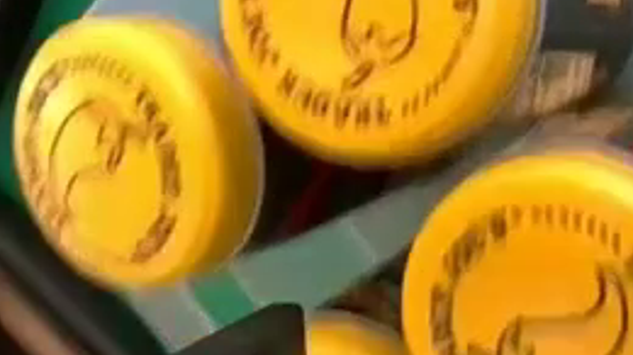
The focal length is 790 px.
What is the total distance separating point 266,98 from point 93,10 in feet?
0.61

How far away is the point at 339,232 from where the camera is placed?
0.845 feet

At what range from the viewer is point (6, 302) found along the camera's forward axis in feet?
1.08

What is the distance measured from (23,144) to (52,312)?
0.17 meters

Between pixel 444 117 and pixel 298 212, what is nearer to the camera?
pixel 444 117

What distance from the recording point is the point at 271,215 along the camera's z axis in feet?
0.48

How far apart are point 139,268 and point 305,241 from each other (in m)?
0.12

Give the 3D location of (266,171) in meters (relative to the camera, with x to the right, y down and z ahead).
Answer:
(-0.008, -0.001, 0.141)

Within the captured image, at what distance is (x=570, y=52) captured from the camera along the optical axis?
0.484ft

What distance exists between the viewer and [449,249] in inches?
4.44

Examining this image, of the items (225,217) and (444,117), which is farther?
(225,217)

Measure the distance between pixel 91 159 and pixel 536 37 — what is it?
79 millimetres

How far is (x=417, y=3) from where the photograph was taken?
0.364ft

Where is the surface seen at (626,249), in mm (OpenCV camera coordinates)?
(41, 9, 99)

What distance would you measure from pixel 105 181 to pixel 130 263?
1.5 cm

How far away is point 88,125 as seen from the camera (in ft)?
0.47

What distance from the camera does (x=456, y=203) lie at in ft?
0.37

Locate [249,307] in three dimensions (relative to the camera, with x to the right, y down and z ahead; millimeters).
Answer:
(-22, 46, 283)

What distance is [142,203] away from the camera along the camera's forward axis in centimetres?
14.0

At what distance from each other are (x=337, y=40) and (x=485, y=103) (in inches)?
0.93
